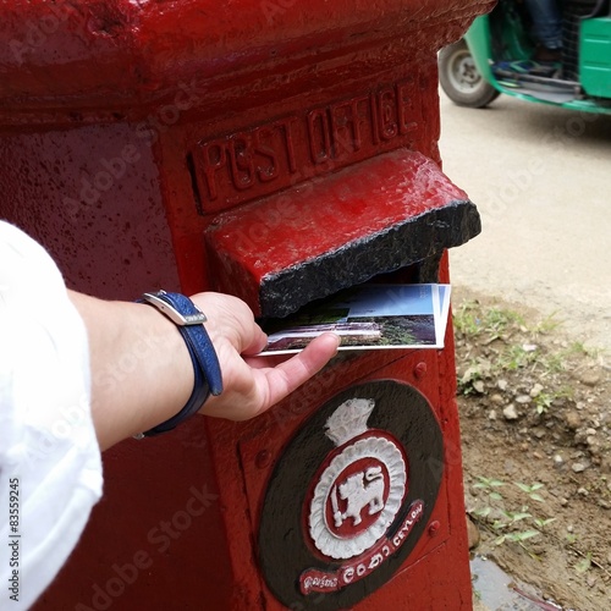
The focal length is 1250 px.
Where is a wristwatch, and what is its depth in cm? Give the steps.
Pixel: (196, 350)
Edges: (182, 295), (194, 413)
Apparent size = sqrt((194 - 182)^2 + (413 - 295)^2) = 119 px
Actual size: about 6.9 cm
Distance = focal length * actual size / apparent size = 1250 * 6.9 / 119 = 72.5 cm
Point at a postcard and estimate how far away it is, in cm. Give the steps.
Pixel: (367, 320)
Edges: (264, 330), (447, 310)
Apparent size = sqrt((447 - 264)^2 + (330 - 310)^2) = 184 px
Actual size: about 12.4 cm
Distance = focal length * actual size / apparent size = 1250 * 12.4 / 184 = 84.2 cm
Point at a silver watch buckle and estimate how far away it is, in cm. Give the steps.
Pixel: (174, 310)
Edges: (142, 296), (201, 324)
Apparent size = sqrt((201 - 142)^2 + (324 - 296)^2) = 65 px
Actual size: about 3.8 cm
Distance = focal length * actual size / apparent size = 1250 * 3.8 / 65 = 73.1 cm
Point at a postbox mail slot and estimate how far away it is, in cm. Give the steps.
Pixel: (337, 232)
Edges: (213, 271), (464, 193)
Apparent size = sqrt((464 - 213)^2 + (271 - 193)^2) = 263 px
Actual size: about 17.2 cm
Distance = focal length * actual size / apparent size = 1250 * 17.2 / 263 = 81.7 cm
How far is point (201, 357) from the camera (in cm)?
72.0
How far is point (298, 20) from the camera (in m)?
0.726
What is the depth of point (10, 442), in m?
0.596
